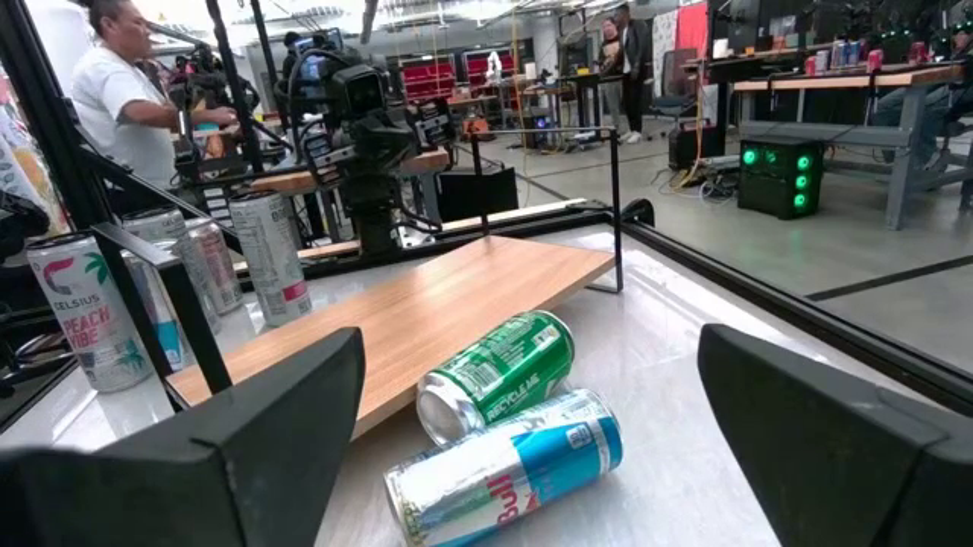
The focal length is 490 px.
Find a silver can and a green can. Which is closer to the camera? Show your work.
Silver can: pixel (259, 210), depth ≈ 53.5 cm
Green can: pixel (502, 377), depth ≈ 34.6 cm
Compare the depths: 34.6 < 53.5
Answer: green can
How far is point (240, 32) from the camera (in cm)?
309.0
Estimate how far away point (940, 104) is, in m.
2.551
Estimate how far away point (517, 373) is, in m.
0.355
